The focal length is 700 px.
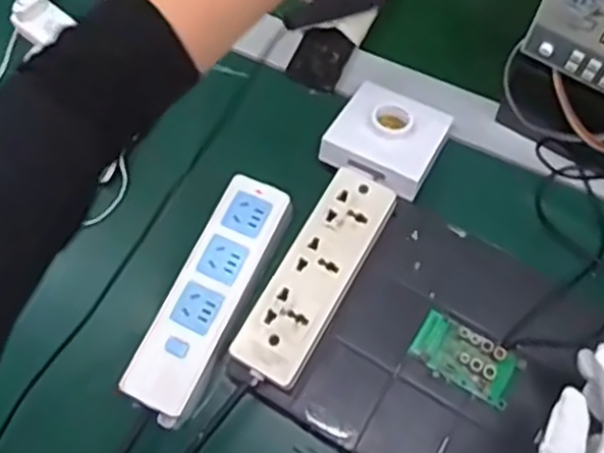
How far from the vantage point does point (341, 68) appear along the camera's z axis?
656mm

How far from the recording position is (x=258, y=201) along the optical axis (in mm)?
580

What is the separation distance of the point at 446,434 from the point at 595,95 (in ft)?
0.884

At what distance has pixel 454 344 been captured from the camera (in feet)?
1.750

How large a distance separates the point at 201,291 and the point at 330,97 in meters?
0.214

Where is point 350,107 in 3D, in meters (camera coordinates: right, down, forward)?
(0.043, -0.104, 0.597)

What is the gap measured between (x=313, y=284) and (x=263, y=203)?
89 millimetres

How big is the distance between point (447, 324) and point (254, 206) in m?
0.180

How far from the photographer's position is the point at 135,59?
15.84 inches

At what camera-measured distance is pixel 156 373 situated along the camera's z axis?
1.780 ft

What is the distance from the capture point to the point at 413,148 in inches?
22.59

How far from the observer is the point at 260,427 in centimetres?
55.7

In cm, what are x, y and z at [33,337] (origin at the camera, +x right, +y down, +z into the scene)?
(-21.3, 8.6, 57.7)

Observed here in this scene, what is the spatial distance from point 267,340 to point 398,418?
112 millimetres

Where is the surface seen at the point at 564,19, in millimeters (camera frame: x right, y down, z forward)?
(175, -138, 449)

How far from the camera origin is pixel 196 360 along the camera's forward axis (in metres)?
0.545

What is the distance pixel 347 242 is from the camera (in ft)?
1.767

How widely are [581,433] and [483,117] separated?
0.292 metres
